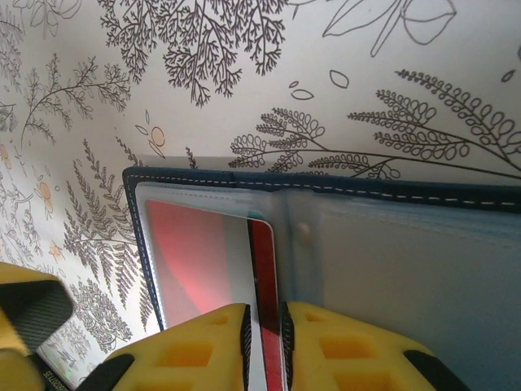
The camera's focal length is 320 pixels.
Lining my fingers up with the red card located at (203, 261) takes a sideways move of 2.2 cm left.
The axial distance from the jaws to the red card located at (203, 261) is 2.1 cm.
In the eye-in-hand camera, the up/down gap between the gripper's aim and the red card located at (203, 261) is 0.5 cm up.
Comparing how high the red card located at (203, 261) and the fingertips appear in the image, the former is higher.
